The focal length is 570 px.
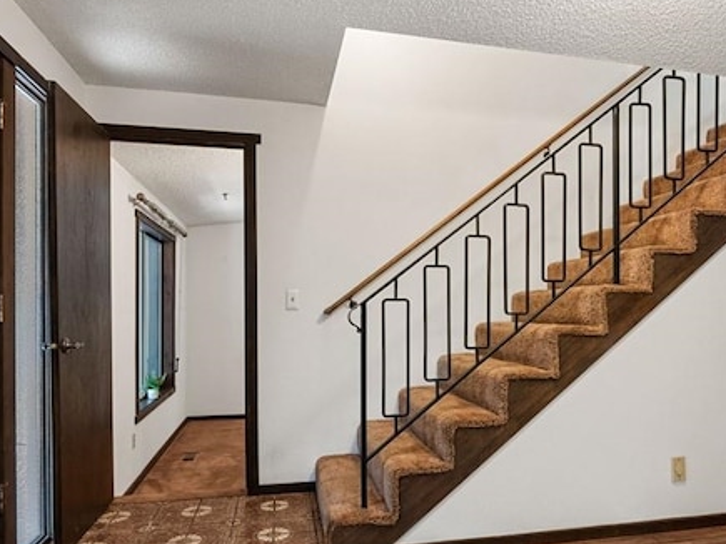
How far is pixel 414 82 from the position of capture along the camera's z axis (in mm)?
3599

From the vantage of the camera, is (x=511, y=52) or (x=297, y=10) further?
(x=511, y=52)

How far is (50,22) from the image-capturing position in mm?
2601

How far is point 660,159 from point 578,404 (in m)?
2.28

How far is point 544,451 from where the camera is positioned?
2481mm

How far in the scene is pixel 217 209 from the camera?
18.7 feet

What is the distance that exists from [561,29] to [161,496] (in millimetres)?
3157

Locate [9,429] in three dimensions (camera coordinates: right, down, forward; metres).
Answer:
(-1.30, 0.59, 2.21)

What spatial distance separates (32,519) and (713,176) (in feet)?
12.7

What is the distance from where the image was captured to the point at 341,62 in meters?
3.54

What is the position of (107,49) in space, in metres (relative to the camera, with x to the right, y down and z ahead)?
(-1.15, -1.00, 2.84)

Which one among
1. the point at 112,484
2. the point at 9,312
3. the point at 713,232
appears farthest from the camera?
the point at 112,484

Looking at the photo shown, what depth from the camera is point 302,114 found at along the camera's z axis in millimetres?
3468

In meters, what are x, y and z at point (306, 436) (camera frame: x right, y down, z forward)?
(-0.32, 0.96, 3.32)

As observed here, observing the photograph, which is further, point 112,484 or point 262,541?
point 112,484

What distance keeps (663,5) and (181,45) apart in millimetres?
2028

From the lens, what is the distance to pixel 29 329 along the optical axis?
255 cm

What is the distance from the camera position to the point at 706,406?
2.64 m

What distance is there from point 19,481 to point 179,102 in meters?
2.06

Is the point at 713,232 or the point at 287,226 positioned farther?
the point at 287,226

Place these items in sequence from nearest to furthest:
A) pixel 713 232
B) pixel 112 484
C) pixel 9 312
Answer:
1. pixel 9 312
2. pixel 713 232
3. pixel 112 484

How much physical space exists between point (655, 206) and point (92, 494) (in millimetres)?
3510

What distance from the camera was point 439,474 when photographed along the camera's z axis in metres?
2.39
